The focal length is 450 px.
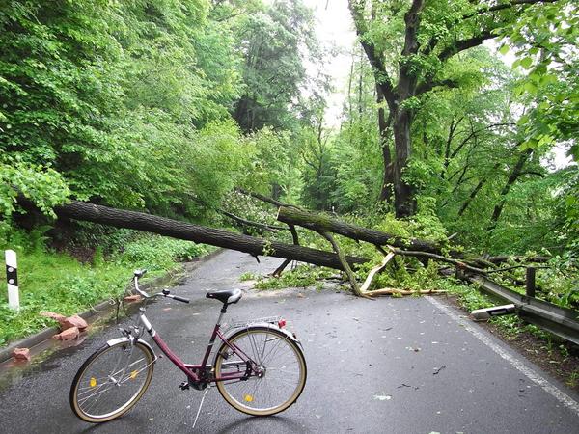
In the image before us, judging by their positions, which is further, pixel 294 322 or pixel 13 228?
pixel 13 228

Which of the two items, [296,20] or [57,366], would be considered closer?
[57,366]

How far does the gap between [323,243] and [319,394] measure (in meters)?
9.63

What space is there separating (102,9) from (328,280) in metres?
9.20

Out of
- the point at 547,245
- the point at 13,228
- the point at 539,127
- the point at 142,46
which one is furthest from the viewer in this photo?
the point at 142,46

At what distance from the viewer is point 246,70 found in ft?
112

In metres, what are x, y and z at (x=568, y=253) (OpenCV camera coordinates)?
(3.28, 0.43, 5.33)

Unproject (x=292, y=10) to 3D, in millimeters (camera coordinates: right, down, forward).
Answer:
(261, -15982, 35031)

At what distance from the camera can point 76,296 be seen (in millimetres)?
8062

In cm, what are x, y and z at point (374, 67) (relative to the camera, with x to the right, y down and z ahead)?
(323, -564, 1716)

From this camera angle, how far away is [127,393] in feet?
13.9

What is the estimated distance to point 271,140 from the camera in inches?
1065

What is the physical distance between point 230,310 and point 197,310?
63 centimetres

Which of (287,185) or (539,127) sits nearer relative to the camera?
(539,127)

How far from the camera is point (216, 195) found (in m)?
20.7

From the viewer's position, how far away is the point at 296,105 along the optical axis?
37.2 meters

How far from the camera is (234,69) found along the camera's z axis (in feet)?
97.3

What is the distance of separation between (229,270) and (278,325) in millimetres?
10398

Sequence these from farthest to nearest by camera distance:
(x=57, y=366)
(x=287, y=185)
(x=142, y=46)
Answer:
1. (x=287, y=185)
2. (x=142, y=46)
3. (x=57, y=366)

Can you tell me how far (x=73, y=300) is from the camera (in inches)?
311

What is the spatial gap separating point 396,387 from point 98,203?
439 inches

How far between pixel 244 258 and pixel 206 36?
1393cm

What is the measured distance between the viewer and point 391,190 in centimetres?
1864
